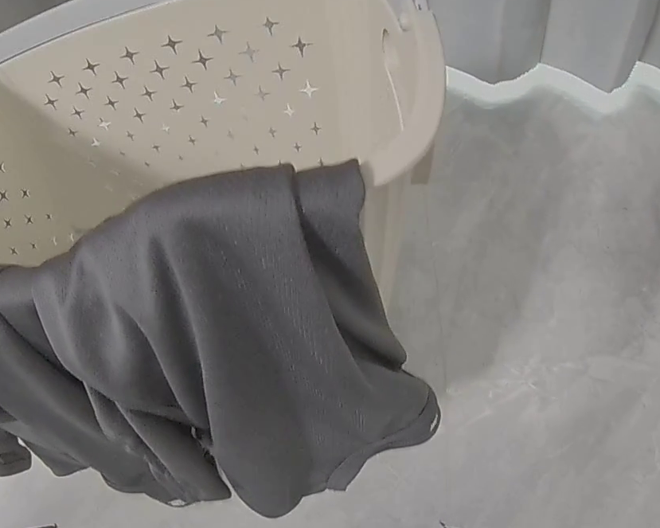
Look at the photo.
Along the camera's viewing axis, the surface at (408, 142) is 11.5 cm out.
The scene depth at the surface at (52, 165) is 37.6 cm.
The surface at (544, 378) appears at a camera distance of 43.1 cm.
The estimated depth of the surface at (304, 344) from the camera is 13.2 cm.
Comparing the surface at (134, 386) with the surface at (410, 308), the object at greater depth is the surface at (410, 308).
The camera is separated from the surface at (341, 328) by 14.2 cm.
A string stretched from the surface at (341, 328) to the surface at (544, 378) would measure 38.5 cm.
